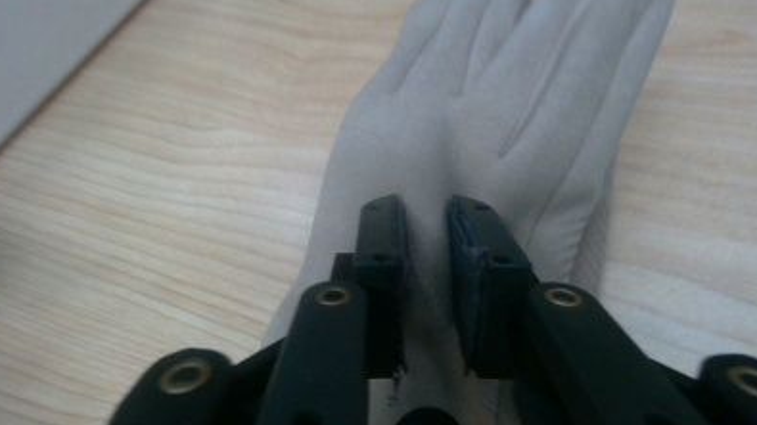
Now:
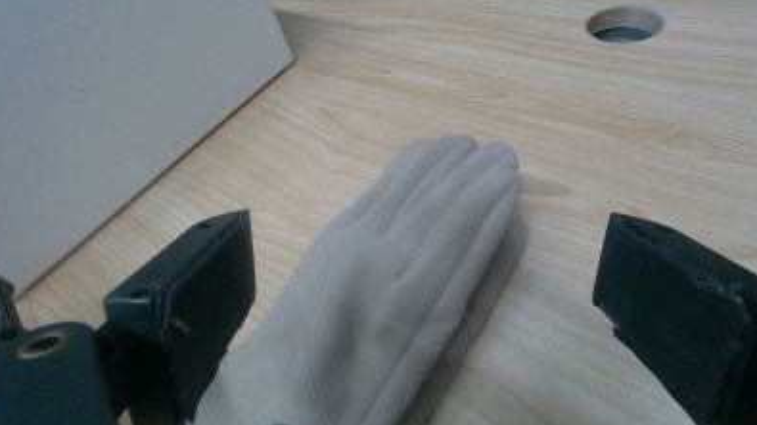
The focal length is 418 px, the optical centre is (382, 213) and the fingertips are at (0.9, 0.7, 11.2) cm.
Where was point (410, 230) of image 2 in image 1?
[509, 78]
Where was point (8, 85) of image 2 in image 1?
out of view
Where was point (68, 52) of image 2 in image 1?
out of view
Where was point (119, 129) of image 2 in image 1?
out of view
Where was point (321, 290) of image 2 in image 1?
[390, 186]
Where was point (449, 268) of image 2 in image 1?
[580, 129]
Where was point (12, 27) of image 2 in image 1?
out of view
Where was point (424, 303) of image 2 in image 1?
[546, 186]
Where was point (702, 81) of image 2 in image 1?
out of view
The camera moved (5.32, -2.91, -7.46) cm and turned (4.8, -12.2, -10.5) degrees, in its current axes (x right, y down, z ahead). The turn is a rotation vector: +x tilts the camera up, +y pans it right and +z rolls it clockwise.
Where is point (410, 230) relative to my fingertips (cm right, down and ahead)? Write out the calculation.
Match in image 1: (509, 78)
Lens distortion: small
Corrected for the turn = (509, 78) rotated by (-4.8, 12.2, 10.5) degrees = (632, 140)
Shift in x = 632 − 410 = 222 px
Pixels from centre = 632 − 382 = 250 px
Depth = (focal length × move right − pixels from centre × move ahead) ÷ shift = (418 × 5.32 − 250 × (-7.46)) ÷ 222 = (2223.76 − (-1865)) ÷ 222 = 4088.76 ÷ 222 = 18.4 cm
Right of the camera = (x − centre x) × depth ÷ focal length = (410 − 382) × 18.4 ÷ 418 = 1.2 cm
Down from the camera = (y − centre y) × depth ÷ focal length = (230 − 213) × 18.4 ÷ 418 = 0.7 cm
Offset = (right, down, depth) − fingertips = (1.2, 0.7, 18.4) − (0.9, 0.7, 11.2) = (0.3, 0.0, 7.2) cm
Is that point where the fingertips would close? no
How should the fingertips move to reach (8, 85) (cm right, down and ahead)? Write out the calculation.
Match in image 1: out of view, so can't triangulate
Depth ≈ 23.0 cm
Right of the camera ≈ -20.8 cm
Down from the camera ≈ -7.2 cm
Offset = (right, down, depth) − fingertips = (-20.8, -7.2, 23.0) − (0.9, 0.7, 11.2) = (-21.7, -7.9, 11.8) cm
Is that point where the fingertips would close? no
